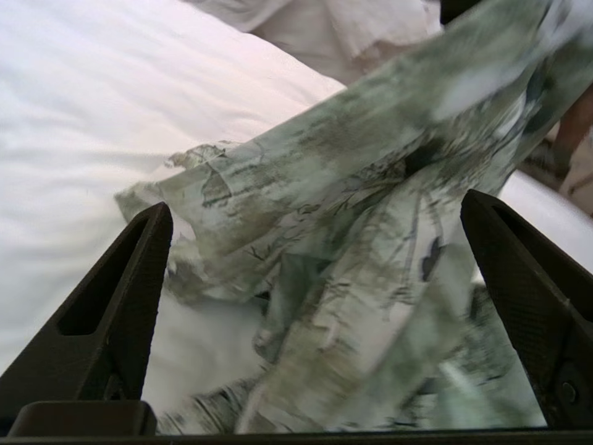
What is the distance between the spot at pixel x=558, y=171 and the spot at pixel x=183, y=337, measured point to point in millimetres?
The segment joining the spot at pixel x=558, y=171 and the spot at pixel x=183, y=337 has a length of 1997 mm.
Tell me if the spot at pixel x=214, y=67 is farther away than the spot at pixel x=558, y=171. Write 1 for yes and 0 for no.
0
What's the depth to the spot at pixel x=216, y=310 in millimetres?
In camera coordinates, the spot at pixel x=216, y=310 has a depth of 327 mm.
